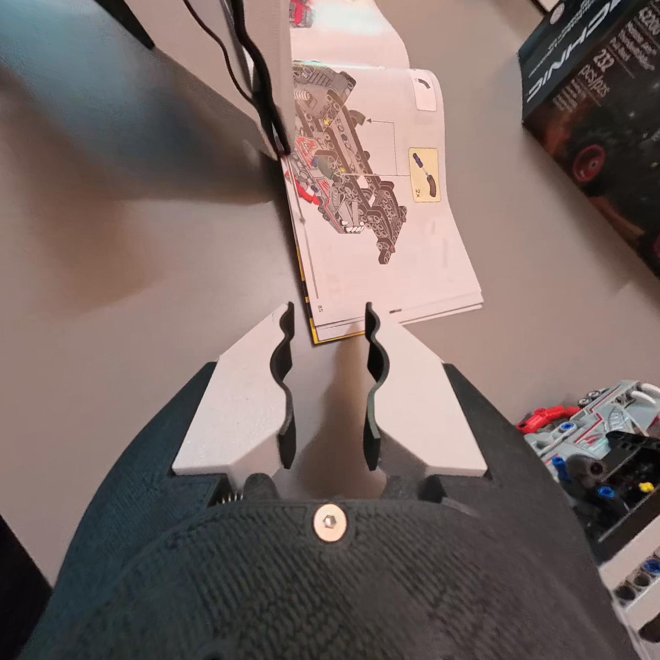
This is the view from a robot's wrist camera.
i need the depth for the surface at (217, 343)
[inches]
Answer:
6.0 in
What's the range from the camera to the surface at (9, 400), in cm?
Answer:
12.5 cm
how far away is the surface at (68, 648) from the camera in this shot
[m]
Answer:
0.037 m
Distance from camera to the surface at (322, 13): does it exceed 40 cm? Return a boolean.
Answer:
False
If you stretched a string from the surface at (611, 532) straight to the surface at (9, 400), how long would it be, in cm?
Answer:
25.5 cm
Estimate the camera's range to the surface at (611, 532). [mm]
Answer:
104 mm
